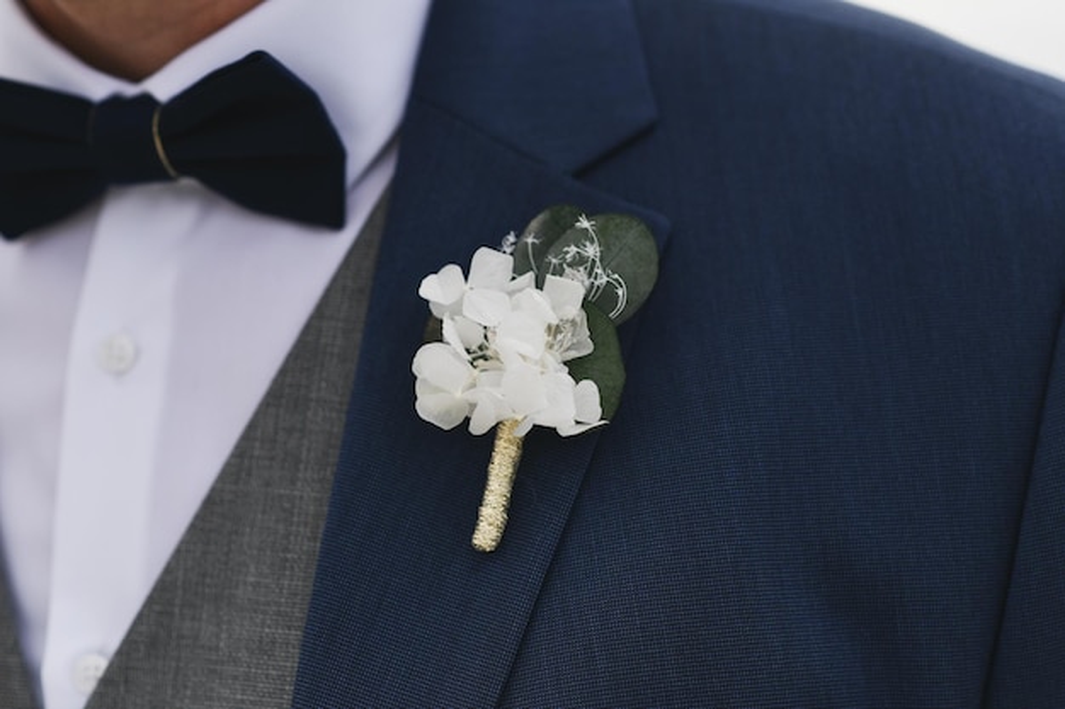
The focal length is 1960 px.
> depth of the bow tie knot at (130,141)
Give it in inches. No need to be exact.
23 in.
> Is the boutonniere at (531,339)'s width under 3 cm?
No.
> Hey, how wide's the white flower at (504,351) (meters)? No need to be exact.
About 0.05 m.
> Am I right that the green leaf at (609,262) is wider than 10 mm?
Yes.
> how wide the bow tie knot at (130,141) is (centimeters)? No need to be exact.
2 cm wide.
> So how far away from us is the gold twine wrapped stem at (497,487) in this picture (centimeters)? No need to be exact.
Estimated at 51 cm.
